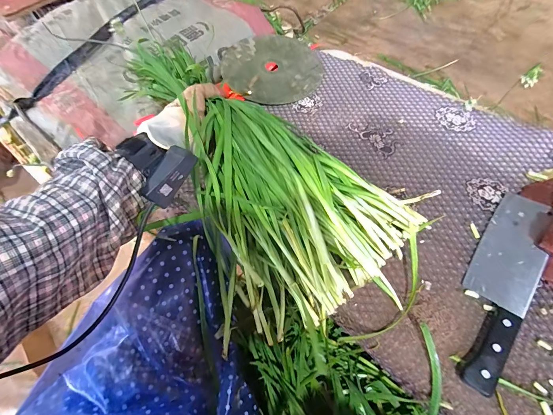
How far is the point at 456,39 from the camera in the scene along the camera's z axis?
1179mm

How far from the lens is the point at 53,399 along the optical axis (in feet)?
1.09

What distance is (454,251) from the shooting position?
1.236 ft

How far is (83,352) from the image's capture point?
36.5cm

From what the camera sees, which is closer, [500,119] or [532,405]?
[532,405]

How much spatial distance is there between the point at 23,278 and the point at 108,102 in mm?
410

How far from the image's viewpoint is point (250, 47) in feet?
2.00

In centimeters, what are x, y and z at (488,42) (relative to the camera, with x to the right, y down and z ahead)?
(86.6, -67.1, 115.7)

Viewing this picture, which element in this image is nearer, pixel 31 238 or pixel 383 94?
pixel 31 238

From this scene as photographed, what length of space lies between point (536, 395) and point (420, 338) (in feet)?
0.38

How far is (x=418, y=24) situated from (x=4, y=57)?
145.0 centimetres

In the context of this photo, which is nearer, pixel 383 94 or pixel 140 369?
pixel 140 369

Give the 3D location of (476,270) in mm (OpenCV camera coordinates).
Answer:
(253, 80, 359)

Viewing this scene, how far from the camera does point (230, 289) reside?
38.0cm

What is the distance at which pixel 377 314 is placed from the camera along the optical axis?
34.6 cm

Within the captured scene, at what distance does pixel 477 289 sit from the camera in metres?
0.35

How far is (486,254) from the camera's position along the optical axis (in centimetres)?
36.7

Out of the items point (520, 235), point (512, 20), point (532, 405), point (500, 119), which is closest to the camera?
point (532, 405)

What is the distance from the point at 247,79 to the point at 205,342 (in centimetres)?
47.3

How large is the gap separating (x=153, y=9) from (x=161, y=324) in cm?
66.2

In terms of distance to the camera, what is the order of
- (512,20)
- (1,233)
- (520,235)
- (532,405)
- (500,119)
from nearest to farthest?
1. (1,233)
2. (532,405)
3. (520,235)
4. (500,119)
5. (512,20)

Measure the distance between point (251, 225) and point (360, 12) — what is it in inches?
56.88

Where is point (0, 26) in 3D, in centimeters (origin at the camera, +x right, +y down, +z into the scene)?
(-130.5, -85.8, 134.4)
